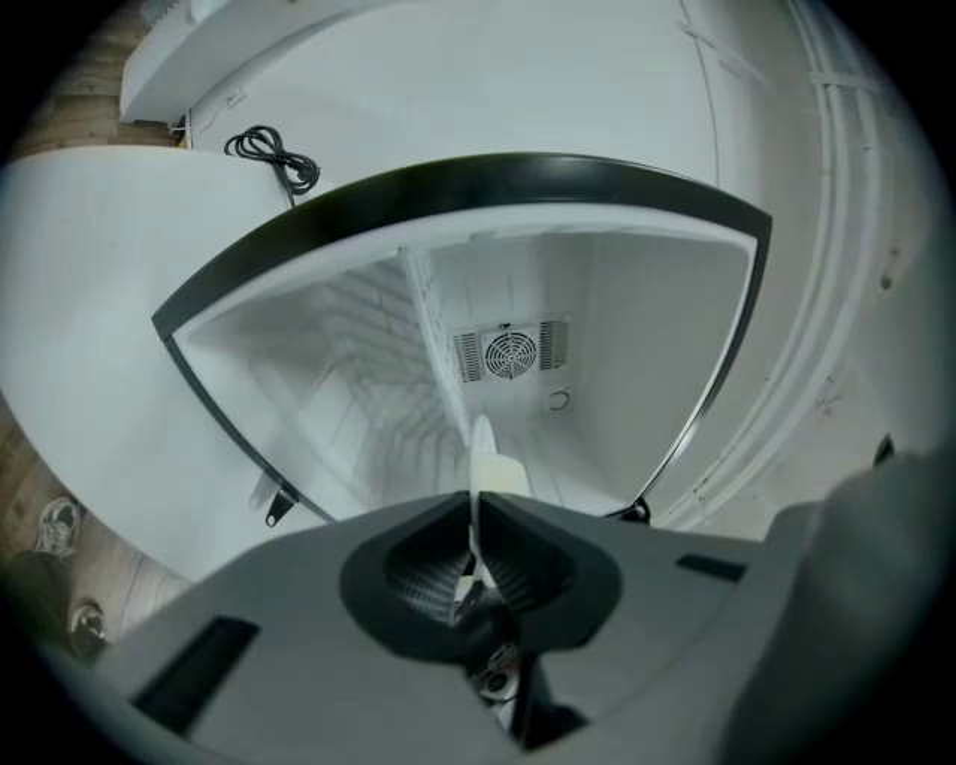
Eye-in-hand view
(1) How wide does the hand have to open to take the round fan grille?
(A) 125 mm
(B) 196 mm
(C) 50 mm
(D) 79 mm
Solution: D
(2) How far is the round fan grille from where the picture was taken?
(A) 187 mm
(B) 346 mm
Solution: B
